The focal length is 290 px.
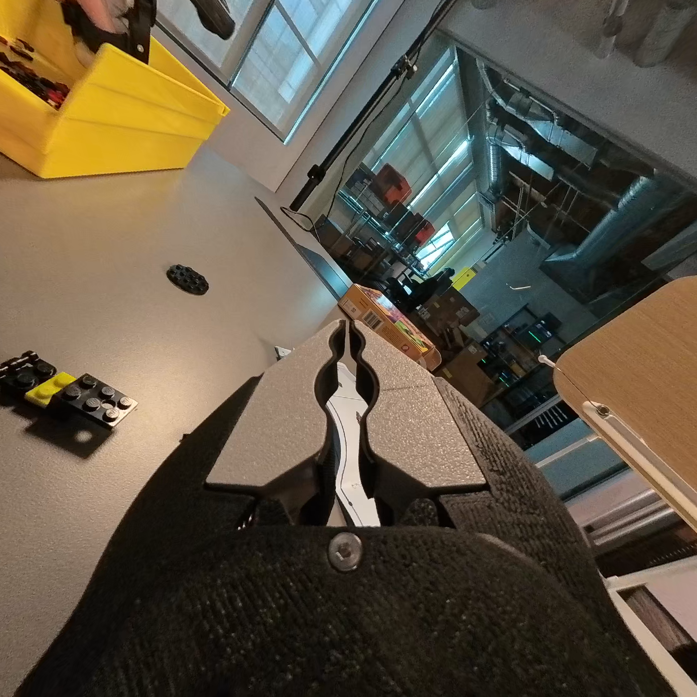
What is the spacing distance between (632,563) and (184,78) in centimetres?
331.1

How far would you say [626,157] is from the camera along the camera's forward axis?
2670 mm

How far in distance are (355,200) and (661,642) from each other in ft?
16.739

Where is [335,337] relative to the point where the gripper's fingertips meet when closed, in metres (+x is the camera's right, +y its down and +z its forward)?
(-0.005, 0.009, -0.034)

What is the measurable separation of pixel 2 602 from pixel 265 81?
11.457ft

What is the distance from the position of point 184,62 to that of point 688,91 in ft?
11.333

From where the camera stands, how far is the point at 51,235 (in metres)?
0.181

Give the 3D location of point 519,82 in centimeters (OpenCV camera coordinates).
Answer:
(143.5, -223.4, 245.6)

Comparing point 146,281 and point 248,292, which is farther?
point 248,292

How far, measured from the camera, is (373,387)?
9.4 centimetres

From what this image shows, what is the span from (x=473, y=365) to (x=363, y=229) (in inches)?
110.18

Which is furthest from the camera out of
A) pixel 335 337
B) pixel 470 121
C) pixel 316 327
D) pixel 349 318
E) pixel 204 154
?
pixel 470 121

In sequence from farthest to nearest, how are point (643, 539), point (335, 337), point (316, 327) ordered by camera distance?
point (643, 539) > point (316, 327) > point (335, 337)

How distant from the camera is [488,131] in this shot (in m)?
4.013

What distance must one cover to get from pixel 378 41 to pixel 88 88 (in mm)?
3796

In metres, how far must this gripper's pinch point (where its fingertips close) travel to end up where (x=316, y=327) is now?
0.216

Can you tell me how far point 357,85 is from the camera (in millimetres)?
2882

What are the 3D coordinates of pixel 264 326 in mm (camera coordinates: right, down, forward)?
(-81, -21, 281)

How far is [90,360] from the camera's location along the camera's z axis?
146 mm

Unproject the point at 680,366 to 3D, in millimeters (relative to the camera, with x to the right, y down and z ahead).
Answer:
(385, 21, 340)

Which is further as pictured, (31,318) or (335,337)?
(31,318)

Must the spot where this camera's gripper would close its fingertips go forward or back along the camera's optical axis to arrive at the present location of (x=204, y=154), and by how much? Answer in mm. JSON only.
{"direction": "forward", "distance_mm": 403}

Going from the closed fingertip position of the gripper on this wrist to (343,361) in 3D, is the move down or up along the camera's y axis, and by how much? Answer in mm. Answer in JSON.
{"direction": "down", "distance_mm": 28}

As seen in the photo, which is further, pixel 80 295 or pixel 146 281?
pixel 146 281

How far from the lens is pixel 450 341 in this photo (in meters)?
2.773

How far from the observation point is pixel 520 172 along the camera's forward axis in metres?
4.560

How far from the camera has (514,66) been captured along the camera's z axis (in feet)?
7.858
